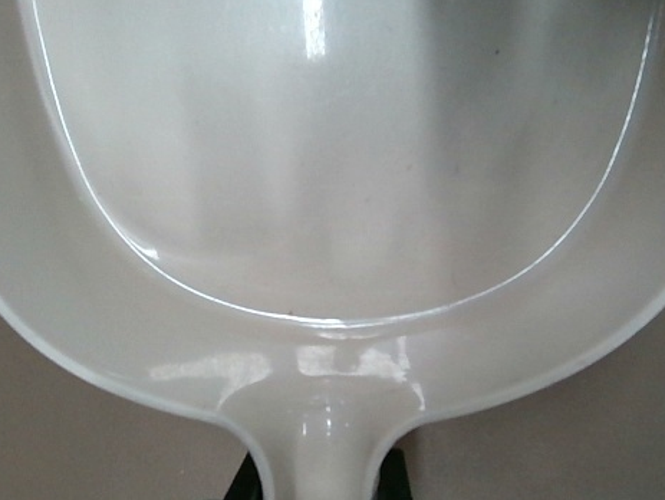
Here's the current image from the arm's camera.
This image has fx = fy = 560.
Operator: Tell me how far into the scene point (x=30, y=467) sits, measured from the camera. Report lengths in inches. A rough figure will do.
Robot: 9 in, roughly.
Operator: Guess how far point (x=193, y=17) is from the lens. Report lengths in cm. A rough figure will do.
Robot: 20 cm or so.
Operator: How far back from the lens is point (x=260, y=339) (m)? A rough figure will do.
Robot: Its depth is about 0.19 m.
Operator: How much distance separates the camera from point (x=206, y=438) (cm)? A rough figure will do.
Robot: Somewhere near 21 cm.
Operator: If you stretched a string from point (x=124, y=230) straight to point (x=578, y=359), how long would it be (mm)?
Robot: I'd say 157 mm.
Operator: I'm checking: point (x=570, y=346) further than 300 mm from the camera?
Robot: No
